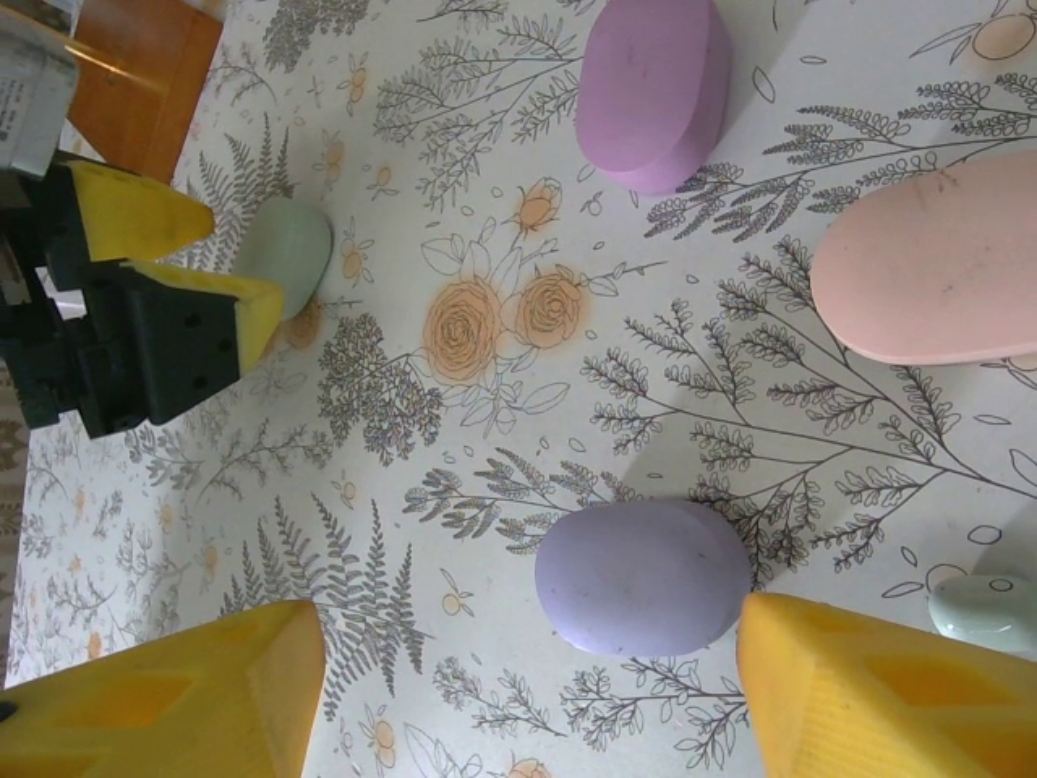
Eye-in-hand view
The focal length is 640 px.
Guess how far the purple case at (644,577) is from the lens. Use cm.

16.3

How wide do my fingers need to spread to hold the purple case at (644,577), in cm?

4.0

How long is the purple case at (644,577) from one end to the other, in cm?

5.9

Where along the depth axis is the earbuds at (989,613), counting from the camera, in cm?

13.9

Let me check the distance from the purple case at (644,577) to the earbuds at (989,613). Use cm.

7.6

